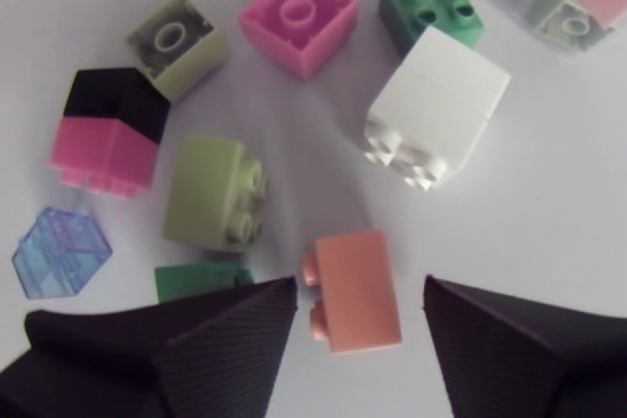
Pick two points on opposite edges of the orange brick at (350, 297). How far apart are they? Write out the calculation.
Physical size ≈ 3.2 cm
Endpoints: (342, 235), (358, 350)
Size in pixels = √((358 - 342)² + (350 - 235)²) = 116 px
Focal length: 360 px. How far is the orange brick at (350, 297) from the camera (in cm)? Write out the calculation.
Distance from the camera = focal length × physical size / size in pixels = 360 × 3.2 / 116 = 9.9 cm
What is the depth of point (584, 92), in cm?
14.0
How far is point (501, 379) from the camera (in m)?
0.063
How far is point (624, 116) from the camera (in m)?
0.140
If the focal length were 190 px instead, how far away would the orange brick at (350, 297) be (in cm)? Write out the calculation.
Distance from the camera = focal length × physical size / size in pixels = 190 × 3.2 / 116 = 5.2 cm
